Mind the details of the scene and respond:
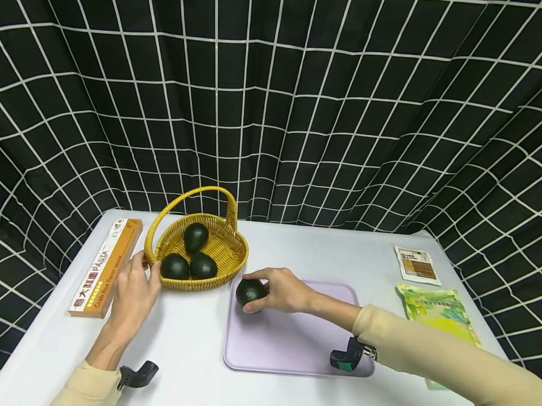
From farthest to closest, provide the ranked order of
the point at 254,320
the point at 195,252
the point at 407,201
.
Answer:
the point at 407,201, the point at 195,252, the point at 254,320

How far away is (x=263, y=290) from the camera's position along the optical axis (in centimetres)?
53.7

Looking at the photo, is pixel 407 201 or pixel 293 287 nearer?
pixel 293 287

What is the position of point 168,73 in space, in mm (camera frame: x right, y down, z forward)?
(-187, -262, 479)

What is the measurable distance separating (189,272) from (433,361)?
0.470 meters

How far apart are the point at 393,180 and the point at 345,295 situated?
34.9cm

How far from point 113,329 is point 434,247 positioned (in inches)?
33.03

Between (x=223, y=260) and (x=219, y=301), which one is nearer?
(x=219, y=301)

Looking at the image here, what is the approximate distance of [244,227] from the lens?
0.798m

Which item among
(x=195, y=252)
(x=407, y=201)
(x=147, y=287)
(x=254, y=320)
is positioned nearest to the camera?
(x=147, y=287)

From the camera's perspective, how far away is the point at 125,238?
65.8cm

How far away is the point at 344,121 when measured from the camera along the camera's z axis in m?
0.564

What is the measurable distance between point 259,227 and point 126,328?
1.530ft

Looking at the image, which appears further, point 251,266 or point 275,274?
point 251,266

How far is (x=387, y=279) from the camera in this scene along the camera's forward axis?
27.80 inches

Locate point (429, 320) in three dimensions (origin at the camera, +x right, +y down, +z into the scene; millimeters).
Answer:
(339, 282, 604)

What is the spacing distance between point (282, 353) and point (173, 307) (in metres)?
0.251

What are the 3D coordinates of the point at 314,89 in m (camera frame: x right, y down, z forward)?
(0.080, -0.234, 0.508)

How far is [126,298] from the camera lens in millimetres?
432

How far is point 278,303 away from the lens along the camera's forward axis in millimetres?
466

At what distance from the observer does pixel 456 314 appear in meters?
0.637

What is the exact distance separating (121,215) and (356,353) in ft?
2.232

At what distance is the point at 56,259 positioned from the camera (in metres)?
0.617
